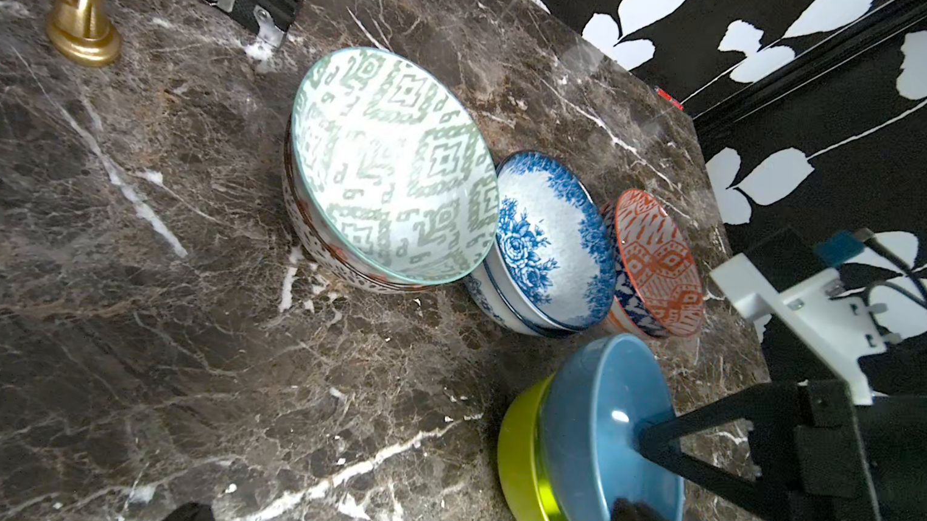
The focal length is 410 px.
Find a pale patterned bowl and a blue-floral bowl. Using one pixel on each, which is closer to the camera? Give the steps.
Pale patterned bowl: at (392, 157), depth ≈ 24.8 cm
Blue-floral bowl: at (554, 248), depth ≈ 31.2 cm
Comparison: 24.8 < 31.2
Closer: pale patterned bowl
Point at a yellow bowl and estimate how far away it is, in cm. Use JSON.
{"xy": [526, 487], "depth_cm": 22.8}
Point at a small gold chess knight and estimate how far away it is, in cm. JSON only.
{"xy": [83, 35], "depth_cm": 19.1}
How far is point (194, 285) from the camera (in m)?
0.203
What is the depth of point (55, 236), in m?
0.178
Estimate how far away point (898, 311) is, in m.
0.188
